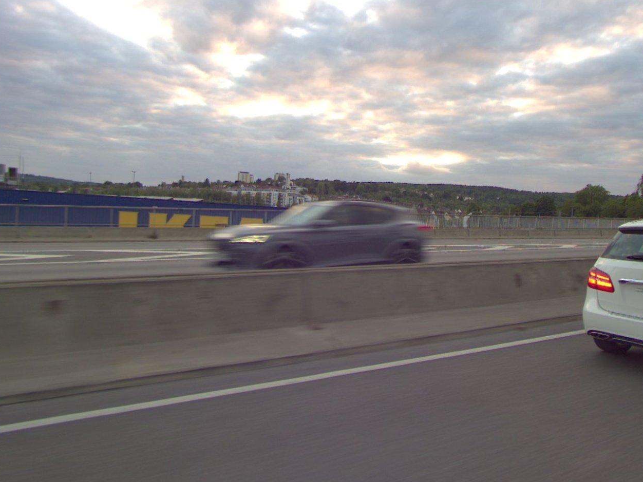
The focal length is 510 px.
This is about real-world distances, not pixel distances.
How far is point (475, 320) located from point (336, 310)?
202cm

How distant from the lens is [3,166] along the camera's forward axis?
58.6 metres

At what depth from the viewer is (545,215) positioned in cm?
3878

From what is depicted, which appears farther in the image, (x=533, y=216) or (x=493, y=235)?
(x=533, y=216)

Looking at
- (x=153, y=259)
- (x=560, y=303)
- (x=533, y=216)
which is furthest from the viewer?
(x=533, y=216)

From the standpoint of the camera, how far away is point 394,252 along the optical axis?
978 centimetres

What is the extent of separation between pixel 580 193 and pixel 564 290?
94 centimetres

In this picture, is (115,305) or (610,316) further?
(115,305)

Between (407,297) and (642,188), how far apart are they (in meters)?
3.34

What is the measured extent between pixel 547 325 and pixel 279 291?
2.88 m

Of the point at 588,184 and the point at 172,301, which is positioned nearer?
the point at 588,184

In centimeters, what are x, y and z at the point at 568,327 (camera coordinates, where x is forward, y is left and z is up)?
(454, -223, -75)

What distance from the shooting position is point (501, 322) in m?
6.91

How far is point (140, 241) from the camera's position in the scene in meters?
21.3

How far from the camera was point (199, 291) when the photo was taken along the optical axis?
547 centimetres

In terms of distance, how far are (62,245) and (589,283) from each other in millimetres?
19619

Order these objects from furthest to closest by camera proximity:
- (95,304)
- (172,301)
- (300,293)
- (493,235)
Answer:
(493,235) → (300,293) → (172,301) → (95,304)

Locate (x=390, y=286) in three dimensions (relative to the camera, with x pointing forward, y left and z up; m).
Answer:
(6.69, -0.91, -0.57)

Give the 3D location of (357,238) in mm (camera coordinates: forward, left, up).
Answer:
(9265, -664, 44)

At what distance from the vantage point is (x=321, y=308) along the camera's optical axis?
245 inches

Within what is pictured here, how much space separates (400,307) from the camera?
22.1ft

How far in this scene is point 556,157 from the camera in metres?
4.63

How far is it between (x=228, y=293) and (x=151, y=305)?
0.81 meters
